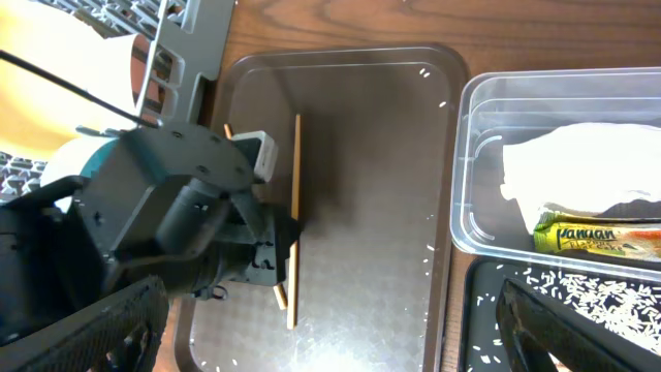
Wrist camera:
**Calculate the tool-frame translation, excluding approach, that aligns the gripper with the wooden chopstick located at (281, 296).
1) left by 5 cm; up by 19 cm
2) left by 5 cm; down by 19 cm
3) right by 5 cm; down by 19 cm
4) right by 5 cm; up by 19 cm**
2

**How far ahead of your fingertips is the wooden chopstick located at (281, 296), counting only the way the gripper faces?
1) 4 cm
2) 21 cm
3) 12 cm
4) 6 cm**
2

